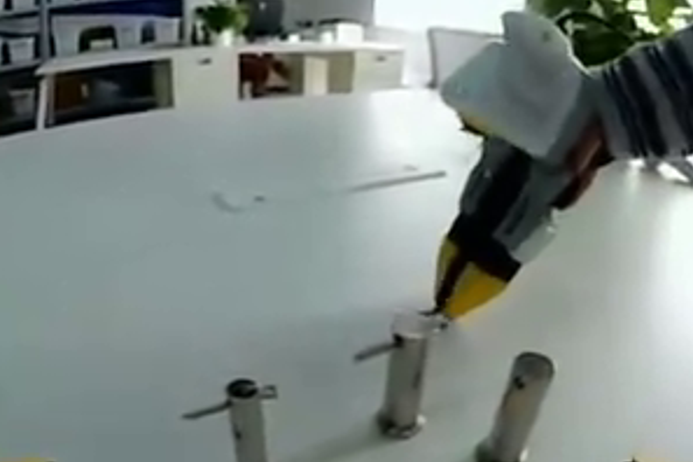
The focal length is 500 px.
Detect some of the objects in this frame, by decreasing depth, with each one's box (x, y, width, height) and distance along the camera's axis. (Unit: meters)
- white storage box: [5, 37, 30, 31], 3.862 m
- green potted plant: [194, 0, 53, 47], 3.091 m
- metal cylinder: [376, 315, 60, 124], 0.238 m

